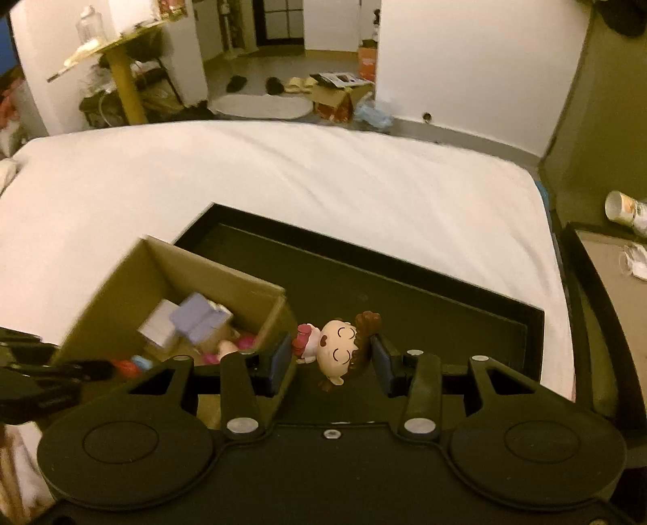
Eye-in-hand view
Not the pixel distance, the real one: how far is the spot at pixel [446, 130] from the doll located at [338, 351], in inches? Roughly 59.8 inches.
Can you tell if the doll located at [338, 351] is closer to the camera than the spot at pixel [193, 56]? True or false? True.
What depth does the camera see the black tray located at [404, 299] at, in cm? Roughly 31.7 centimetres.
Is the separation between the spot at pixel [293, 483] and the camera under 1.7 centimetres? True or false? False.
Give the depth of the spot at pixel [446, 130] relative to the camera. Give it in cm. Roughly 133.6 centimetres.
